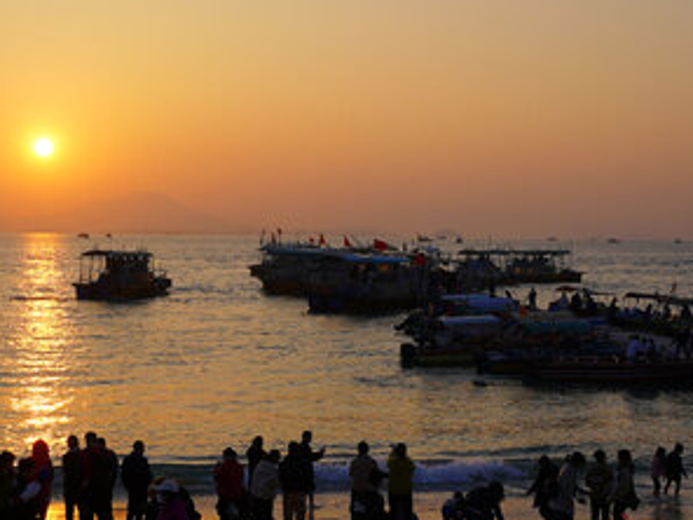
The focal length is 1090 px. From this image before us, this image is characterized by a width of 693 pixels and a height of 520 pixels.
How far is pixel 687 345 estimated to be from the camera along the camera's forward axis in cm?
4787

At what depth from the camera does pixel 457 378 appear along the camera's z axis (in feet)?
156

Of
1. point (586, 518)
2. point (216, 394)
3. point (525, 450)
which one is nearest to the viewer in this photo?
point (586, 518)

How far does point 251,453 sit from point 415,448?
16.4 m

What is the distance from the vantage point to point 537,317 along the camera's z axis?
5287 cm

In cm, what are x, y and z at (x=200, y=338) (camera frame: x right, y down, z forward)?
(-927, 500, 6908)

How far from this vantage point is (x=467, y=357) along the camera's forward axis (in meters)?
51.0

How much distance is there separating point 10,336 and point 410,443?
47.2 metres

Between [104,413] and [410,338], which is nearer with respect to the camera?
[104,413]

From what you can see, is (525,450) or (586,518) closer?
(586,518)

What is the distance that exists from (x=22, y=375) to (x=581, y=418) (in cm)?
2653

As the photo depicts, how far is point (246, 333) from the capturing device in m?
71.9

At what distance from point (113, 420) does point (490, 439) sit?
13.0 m

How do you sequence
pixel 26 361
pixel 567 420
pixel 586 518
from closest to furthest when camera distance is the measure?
pixel 586 518
pixel 567 420
pixel 26 361

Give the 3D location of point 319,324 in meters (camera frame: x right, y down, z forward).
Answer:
(-1.89, 4.58, 76.88)

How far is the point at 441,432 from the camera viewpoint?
113ft

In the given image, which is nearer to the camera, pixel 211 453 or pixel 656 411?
pixel 211 453

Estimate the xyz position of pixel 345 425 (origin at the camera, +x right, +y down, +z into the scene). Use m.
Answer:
(-0.04, 5.52, 36.17)

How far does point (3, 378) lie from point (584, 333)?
26716 mm

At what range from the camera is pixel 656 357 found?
44676mm

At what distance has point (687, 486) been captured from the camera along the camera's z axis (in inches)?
961

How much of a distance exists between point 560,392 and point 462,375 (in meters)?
6.25

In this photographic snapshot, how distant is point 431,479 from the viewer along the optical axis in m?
25.6
